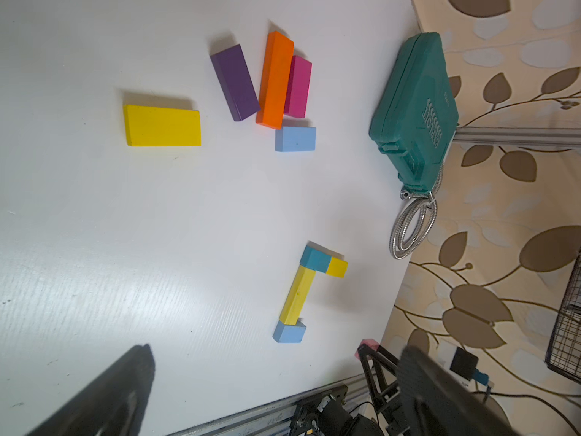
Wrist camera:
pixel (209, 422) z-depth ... 355 millimeters
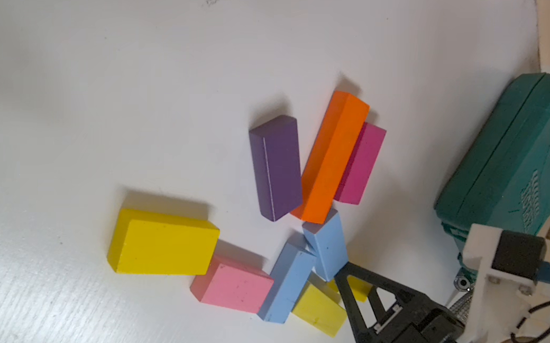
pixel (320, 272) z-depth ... 309 millimeters
